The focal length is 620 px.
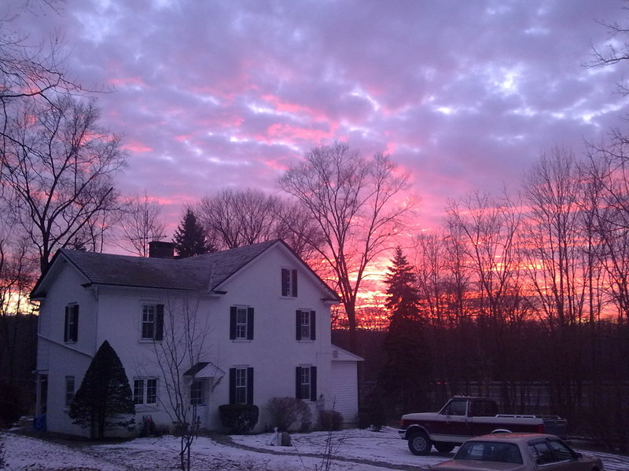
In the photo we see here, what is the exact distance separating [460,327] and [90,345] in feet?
80.7

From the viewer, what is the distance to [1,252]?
45375 millimetres

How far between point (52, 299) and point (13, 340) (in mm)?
27842

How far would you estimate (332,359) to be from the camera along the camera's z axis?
3397 centimetres

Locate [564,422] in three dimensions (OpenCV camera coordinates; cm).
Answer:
(757, 568, 1880)

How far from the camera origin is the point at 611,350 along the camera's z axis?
28.8 meters

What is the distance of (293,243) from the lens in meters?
54.0

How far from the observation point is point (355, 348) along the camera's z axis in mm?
44938

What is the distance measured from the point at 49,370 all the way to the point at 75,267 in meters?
5.73

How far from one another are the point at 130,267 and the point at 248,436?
9.11 m

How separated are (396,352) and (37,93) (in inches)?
1344

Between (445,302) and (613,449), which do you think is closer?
(613,449)

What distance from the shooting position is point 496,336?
36188mm

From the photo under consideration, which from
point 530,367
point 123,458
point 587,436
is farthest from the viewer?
point 530,367

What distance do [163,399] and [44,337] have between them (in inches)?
281

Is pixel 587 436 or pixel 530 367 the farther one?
pixel 530 367

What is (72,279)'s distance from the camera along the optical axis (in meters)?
27.3

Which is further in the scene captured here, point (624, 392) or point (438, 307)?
point (438, 307)

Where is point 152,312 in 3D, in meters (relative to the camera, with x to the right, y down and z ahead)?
(-6.93, 3.32, 26.59)

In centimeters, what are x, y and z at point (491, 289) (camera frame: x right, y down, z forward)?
(1096, 334, 3850)

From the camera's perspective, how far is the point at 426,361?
134ft

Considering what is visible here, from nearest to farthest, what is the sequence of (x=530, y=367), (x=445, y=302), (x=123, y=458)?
(x=123, y=458) → (x=530, y=367) → (x=445, y=302)

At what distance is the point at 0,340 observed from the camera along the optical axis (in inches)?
2272
